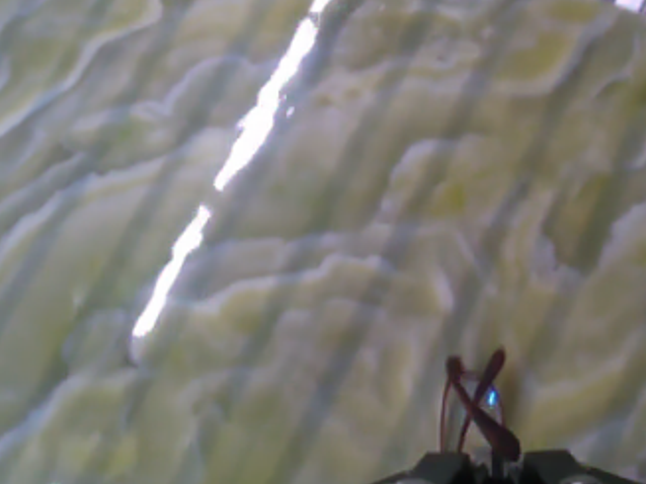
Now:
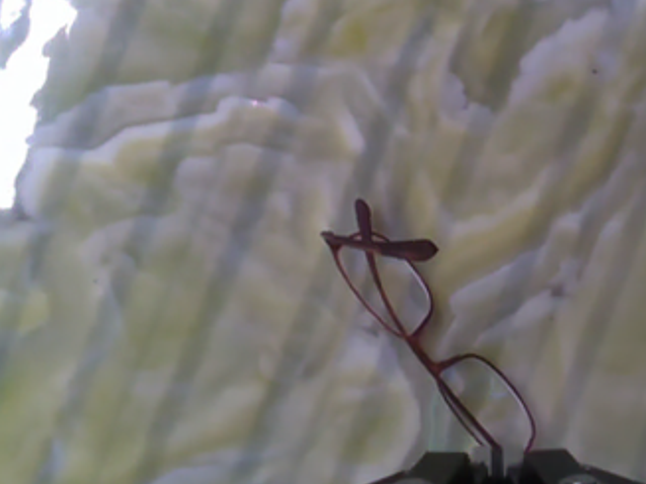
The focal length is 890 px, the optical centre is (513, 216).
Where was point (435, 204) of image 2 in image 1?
[520, 366]
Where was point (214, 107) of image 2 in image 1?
[318, 263]
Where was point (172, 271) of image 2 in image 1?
[259, 421]
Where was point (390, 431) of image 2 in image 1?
out of view
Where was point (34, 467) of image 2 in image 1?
out of view
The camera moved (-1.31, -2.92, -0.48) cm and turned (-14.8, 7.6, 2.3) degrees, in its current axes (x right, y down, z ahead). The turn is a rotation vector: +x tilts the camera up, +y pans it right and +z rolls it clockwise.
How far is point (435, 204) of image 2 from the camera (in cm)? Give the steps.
Match in image 1: (520, 366)
Lens distortion: small
Without the rotation = (520, 366) rotated by (14.8, -7.6, -2.3) degrees = (403, 136)
Shift in y = 136 - 204 = -68 px
Pixels from centre = 136 - 216 = -80 px
Depth = (focal length * move down - pixels from centre * move ahead) / shift = (890 * (-2.92) - (-80) * (-0.48)) / (-68) = (-2598.8 - 38.4) / (-68) = -2637.2 / (-68) = 38.8 cm
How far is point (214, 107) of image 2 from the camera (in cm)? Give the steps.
Match in image 1: (318, 263)
Lens distortion: small
Without the rotation = (318, 263) rotated by (14.8, -7.6, -2.3) degrees = (181, 38)
Shift in y = 38 - 107 = -69 px
Pixels from centre = 38 - 216 = -178 px
Depth = (focal length * move down - pixels from centre * move ahead) / shift = (890 * (-2.92) - (-178) * (-0.48)) / (-69) = (-2598.8 - 85.44) / (-69) = -2684.24 / (-69) = 38.9 cm
